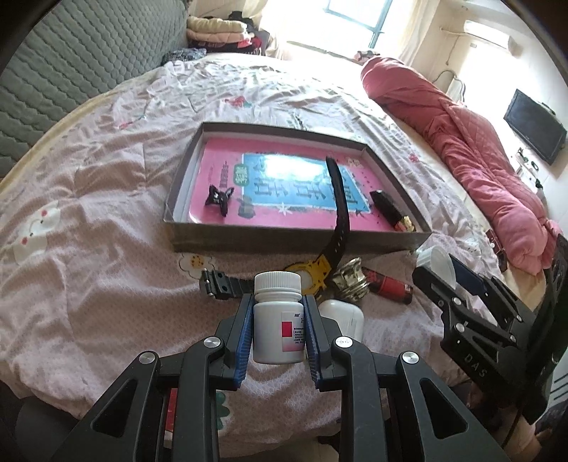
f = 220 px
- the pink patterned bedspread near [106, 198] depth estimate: 19.9 cm.
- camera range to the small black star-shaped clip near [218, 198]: 21.7 cm.
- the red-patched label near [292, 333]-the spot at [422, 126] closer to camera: The red-patched label near [292, 333].
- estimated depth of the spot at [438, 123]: 65.1 cm.
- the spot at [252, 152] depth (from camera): 31.1 cm.
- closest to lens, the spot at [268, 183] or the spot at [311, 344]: The spot at [311, 344].
